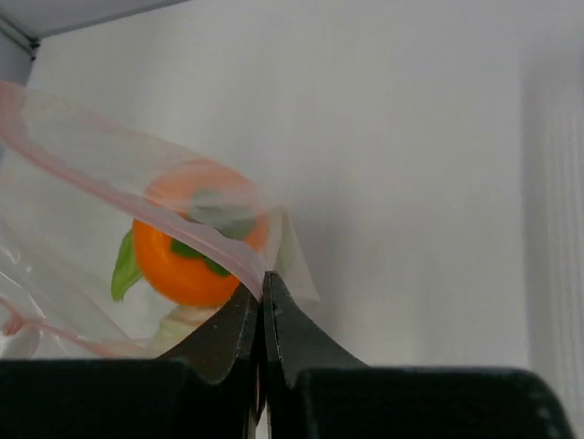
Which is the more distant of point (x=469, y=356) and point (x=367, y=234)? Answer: point (x=367, y=234)
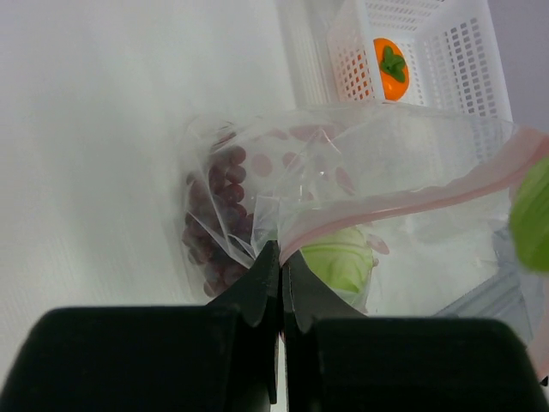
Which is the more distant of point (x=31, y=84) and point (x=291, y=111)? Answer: point (x=291, y=111)
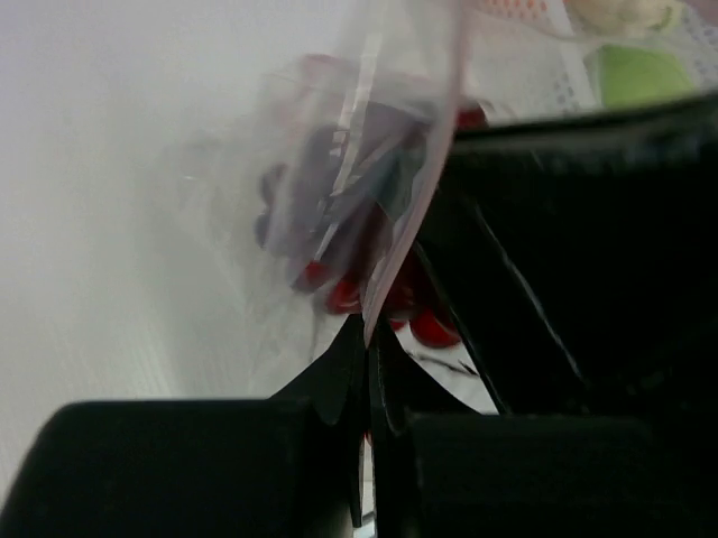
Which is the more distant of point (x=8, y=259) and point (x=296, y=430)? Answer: point (x=8, y=259)
